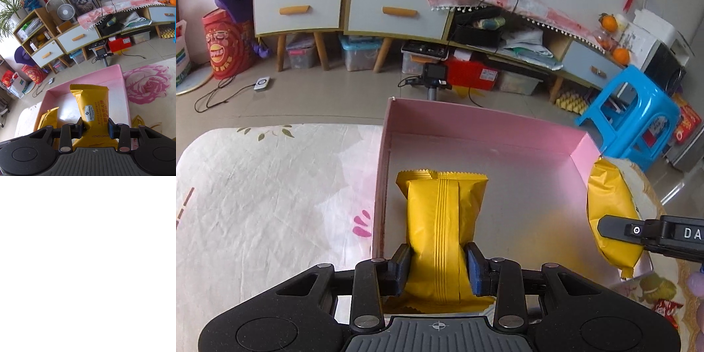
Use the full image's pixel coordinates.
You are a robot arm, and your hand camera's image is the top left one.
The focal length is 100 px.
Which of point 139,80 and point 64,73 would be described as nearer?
point 139,80

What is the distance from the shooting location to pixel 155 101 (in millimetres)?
174

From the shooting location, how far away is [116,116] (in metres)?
0.197

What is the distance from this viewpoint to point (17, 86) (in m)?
1.333

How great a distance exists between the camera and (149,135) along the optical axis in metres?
0.066

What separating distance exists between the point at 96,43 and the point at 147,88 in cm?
85.5

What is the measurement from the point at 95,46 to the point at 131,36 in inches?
14.87

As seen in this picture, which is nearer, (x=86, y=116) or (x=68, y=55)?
(x=86, y=116)

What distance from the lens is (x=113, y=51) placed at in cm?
93.9

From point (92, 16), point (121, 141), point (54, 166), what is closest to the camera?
point (54, 166)

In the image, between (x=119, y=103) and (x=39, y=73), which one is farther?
(x=39, y=73)

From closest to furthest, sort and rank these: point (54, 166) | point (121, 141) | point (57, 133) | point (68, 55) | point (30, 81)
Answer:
point (54, 166) → point (121, 141) → point (57, 133) → point (68, 55) → point (30, 81)

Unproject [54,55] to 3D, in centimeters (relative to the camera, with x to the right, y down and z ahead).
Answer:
(-36.1, -35.1, 99.1)

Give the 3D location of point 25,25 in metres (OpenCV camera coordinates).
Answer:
(-0.633, -0.635, 0.705)

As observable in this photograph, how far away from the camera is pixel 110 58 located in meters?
0.916

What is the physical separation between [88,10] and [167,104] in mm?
1124

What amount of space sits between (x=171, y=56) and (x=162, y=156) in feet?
3.014

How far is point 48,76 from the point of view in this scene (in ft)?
4.320

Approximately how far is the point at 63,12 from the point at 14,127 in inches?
60.25

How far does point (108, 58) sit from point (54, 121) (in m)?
0.834

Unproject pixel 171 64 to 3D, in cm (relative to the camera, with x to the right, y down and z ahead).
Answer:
(23.2, -7.3, 20.6)

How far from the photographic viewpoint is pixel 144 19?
65.8 centimetres

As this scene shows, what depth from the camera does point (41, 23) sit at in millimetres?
730
